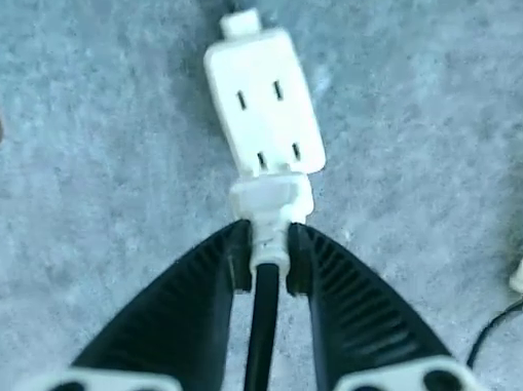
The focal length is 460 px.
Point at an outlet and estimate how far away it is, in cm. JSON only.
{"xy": [261, 95], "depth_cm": 14.6}
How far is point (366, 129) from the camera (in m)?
0.171
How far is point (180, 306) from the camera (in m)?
0.093
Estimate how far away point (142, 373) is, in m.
0.077
